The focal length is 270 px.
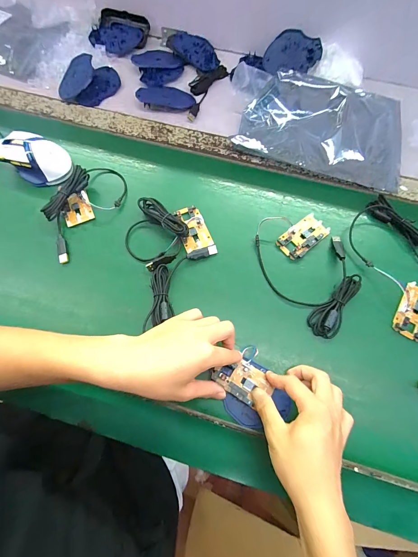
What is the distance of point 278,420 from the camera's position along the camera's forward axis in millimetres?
300

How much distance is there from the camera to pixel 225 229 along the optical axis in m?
0.451

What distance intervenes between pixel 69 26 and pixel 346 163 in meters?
0.665

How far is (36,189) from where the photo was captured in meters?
0.477

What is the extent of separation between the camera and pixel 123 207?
465 millimetres

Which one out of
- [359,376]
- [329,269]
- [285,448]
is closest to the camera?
[285,448]

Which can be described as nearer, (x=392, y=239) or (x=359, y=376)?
(x=359, y=376)

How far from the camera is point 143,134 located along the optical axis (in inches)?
20.32

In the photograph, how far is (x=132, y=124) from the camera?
0.525 m

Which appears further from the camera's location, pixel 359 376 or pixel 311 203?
pixel 311 203

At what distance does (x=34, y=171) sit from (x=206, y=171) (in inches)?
11.67

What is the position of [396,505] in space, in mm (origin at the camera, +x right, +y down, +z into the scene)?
(219, 266, 321)

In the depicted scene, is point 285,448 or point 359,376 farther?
point 359,376

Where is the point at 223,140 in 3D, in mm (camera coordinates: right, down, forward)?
(26, -256, 509)

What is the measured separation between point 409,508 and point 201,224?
44.9cm

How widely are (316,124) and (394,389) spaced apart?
443 millimetres

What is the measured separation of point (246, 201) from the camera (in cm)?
46.8

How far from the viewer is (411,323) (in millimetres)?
389

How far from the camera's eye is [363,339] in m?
0.387

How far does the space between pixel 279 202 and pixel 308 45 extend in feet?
1.143

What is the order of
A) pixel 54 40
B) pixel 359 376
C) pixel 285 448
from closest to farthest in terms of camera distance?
pixel 285 448
pixel 359 376
pixel 54 40

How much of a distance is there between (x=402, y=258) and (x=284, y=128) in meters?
0.298

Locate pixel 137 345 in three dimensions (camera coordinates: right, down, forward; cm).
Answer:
(-7.7, 7.2, 29.3)
